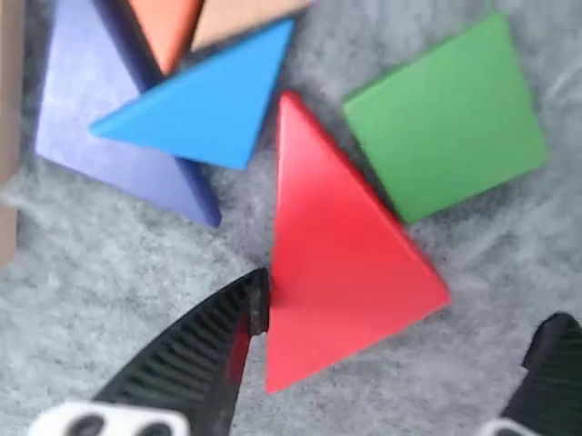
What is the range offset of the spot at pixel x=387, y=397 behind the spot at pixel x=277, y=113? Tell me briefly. About 1.7 inches.
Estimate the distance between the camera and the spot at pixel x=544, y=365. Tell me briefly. Close to 3.3 inches.
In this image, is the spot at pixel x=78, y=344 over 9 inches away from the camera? nope
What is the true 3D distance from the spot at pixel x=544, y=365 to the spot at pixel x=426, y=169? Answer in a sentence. It comes to 1.9 inches.
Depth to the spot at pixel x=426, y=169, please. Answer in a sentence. It's 3.9 inches away.
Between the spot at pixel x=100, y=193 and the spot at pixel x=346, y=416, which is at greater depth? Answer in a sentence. My answer is the spot at pixel x=346, y=416.
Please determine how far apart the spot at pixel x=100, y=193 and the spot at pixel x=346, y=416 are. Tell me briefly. Looks like 4.5 inches.
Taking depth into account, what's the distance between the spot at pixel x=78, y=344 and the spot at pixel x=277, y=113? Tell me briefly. 4.2 inches or so.
